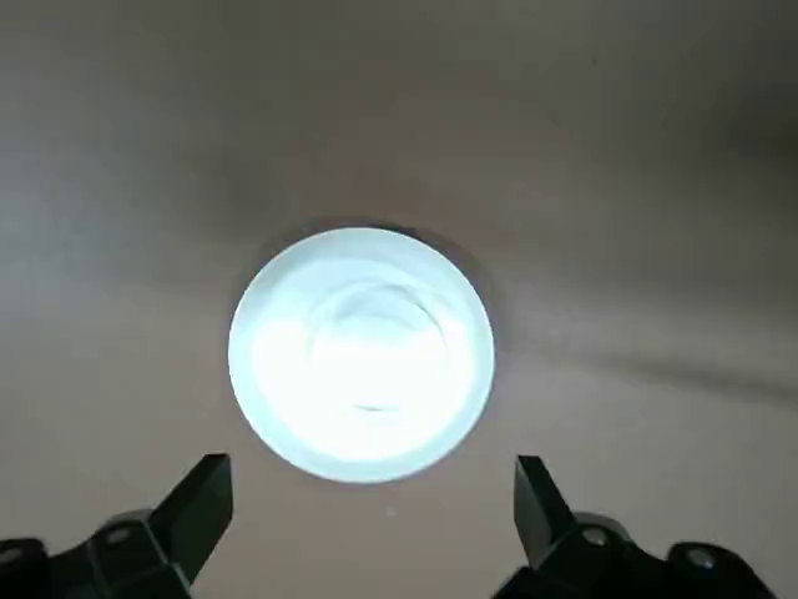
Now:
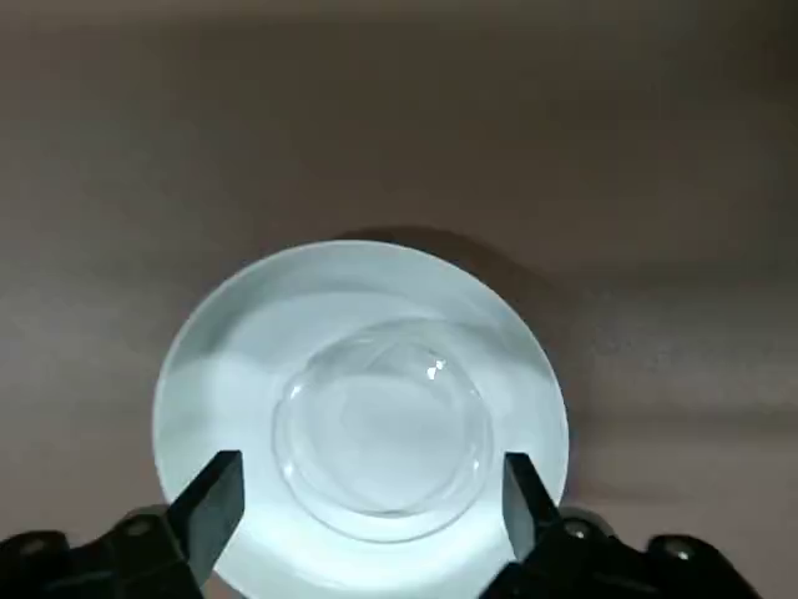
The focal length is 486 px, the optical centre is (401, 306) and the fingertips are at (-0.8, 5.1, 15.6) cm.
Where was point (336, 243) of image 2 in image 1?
[360, 229]
